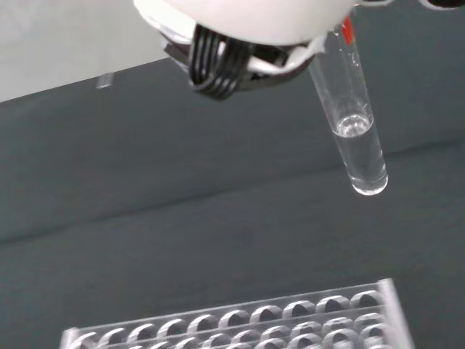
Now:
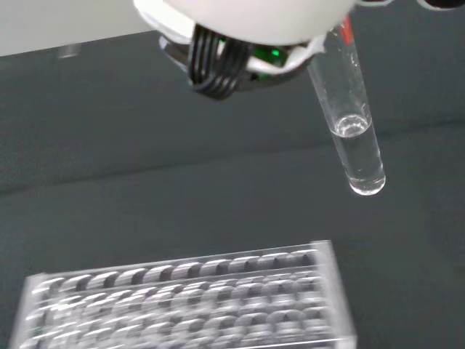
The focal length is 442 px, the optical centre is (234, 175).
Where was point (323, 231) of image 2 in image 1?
[382, 268]
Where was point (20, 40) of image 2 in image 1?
[56, 74]
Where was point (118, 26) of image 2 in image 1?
[151, 53]
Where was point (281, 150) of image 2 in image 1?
[327, 175]
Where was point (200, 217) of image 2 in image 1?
[242, 253]
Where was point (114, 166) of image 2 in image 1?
[150, 200]
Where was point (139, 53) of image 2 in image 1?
[172, 79]
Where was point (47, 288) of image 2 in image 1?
[80, 344]
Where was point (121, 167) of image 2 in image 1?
[157, 201]
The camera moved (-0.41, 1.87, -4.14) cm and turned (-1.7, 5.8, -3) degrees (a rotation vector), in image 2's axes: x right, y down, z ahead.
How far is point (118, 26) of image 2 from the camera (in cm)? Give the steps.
Same point in image 1: (151, 53)
Lens distortion: small
Corrected for the turn = (151, 53) rotated by (1.7, -5.8, 3) degrees = (110, 30)
Disparity in x = 110 - 118 = -8 px, too small to triangulate
Depth ≈ 76.9 cm
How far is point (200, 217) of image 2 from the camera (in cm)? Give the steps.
Same point in image 1: (242, 253)
Lens distortion: small
Corrected for the turn = (242, 253) rotated by (1.7, -5.8, 3) degrees = (194, 239)
Disparity in y = 239 - 217 = 22 px
Pixels from centre = 239 - 175 = 64 px
Depth = (focal length · move down - pixels from centre · move ahead) / disparity = (442 · 1.87 - 64 · (-4.14)) / 22 = (826.54 - (-264.96)) / 22 = 1091.5 / 22 = 49.6 cm
